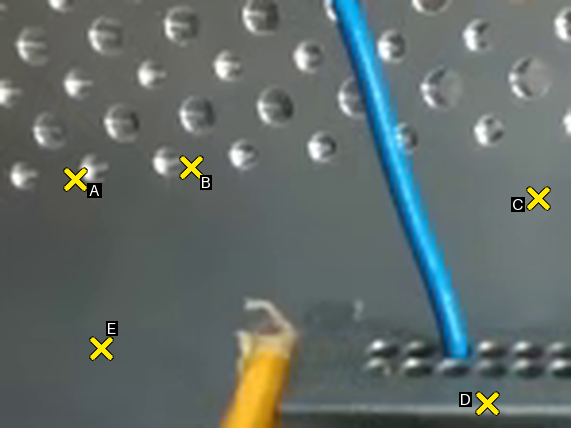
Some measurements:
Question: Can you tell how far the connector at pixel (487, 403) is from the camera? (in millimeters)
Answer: 111 millimetres

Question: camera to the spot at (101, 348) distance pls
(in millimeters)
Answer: 327 millimetres

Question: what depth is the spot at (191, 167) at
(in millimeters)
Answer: 309 millimetres

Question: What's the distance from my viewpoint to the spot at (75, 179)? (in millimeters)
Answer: 322 millimetres

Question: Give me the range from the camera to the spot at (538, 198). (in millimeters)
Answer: 270 millimetres

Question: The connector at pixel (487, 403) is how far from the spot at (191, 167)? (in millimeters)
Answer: 205 millimetres

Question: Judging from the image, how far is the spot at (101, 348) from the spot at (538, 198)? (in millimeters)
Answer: 129 millimetres

